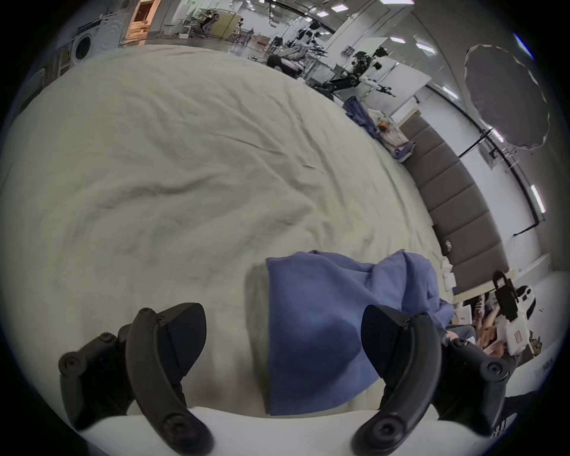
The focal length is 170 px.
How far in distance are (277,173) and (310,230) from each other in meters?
0.082

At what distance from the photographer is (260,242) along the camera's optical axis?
0.481ft

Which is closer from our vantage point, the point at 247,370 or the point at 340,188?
the point at 247,370

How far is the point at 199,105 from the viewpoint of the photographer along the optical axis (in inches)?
7.58

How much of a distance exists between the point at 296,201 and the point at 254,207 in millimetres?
56

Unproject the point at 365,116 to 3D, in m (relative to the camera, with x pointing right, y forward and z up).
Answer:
(0.458, 0.755, 0.645)

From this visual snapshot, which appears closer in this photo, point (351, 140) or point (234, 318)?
point (234, 318)

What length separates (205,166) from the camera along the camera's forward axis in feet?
0.498

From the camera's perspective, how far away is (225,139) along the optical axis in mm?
184

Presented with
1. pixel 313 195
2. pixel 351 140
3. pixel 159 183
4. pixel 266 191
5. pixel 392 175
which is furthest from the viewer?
pixel 392 175

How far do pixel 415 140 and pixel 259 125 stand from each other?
1.098 metres

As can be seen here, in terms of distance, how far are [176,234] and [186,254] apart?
18mm

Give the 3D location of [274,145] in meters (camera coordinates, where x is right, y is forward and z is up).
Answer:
(-0.016, 0.226, 0.121)

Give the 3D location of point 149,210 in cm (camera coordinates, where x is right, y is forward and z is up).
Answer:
(-10.9, 10.6, 1.5)

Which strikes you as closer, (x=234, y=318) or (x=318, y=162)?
(x=234, y=318)

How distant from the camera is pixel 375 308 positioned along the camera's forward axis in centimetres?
8.6

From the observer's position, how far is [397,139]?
0.762 meters

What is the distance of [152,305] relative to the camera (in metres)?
0.082

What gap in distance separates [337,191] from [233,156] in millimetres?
161

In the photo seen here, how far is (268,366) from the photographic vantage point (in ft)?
0.325

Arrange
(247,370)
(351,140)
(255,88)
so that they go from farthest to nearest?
(351,140) > (255,88) > (247,370)

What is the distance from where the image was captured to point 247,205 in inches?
6.17

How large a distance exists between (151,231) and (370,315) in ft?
0.542
